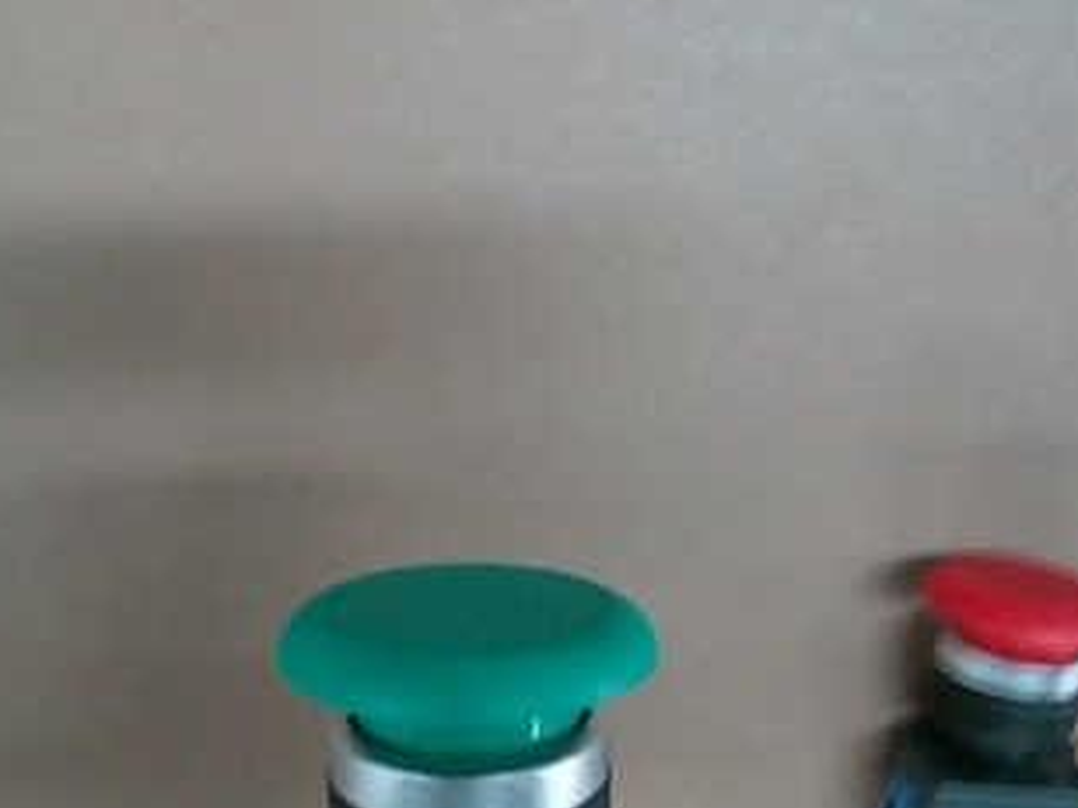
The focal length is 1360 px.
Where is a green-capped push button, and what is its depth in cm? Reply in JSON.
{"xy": [467, 666], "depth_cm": 12.9}
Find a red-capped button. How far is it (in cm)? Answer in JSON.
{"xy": [1016, 610], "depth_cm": 25.1}
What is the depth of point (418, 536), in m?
0.268
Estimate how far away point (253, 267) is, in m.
0.254
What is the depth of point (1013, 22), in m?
0.251
